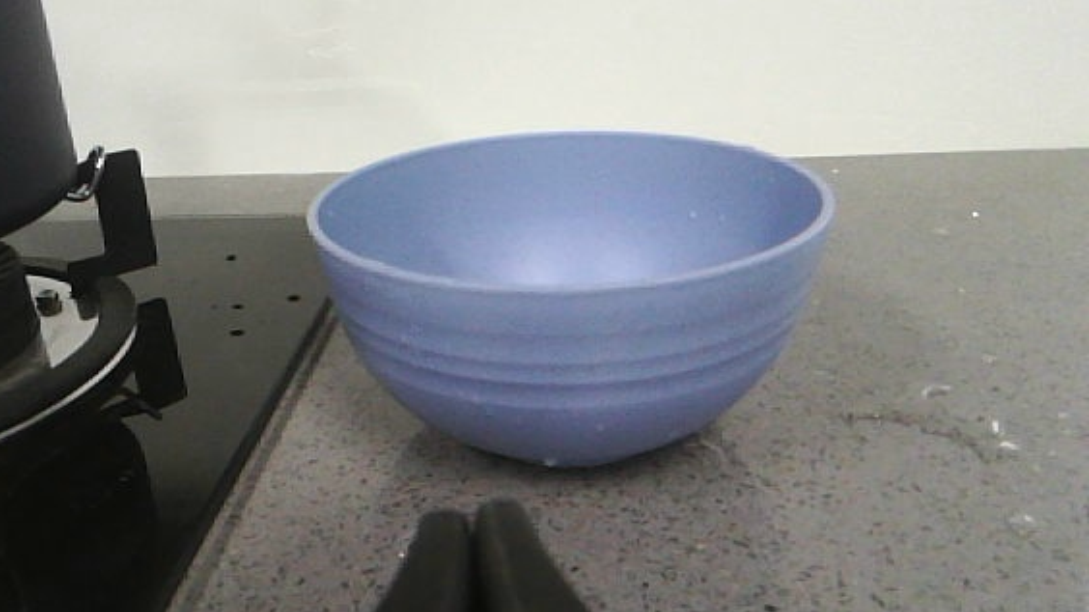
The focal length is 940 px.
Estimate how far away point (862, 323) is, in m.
0.35
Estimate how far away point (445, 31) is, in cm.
56.4
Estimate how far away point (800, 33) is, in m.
0.56
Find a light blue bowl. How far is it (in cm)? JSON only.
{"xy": [568, 298], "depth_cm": 21.1}
